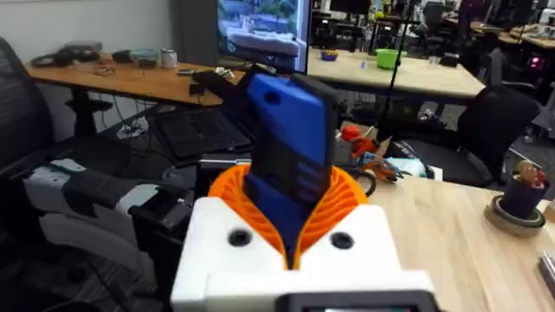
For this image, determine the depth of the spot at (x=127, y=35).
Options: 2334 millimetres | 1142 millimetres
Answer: 2334 millimetres
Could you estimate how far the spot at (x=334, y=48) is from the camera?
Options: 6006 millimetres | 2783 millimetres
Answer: 2783 millimetres
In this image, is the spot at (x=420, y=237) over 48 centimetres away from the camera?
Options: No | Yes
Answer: Yes
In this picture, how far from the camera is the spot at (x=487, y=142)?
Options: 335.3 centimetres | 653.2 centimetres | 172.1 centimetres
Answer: 172.1 centimetres
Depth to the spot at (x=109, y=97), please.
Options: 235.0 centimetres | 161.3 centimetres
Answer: 235.0 centimetres
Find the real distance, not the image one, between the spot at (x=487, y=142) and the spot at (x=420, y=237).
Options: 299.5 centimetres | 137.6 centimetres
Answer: 137.6 centimetres
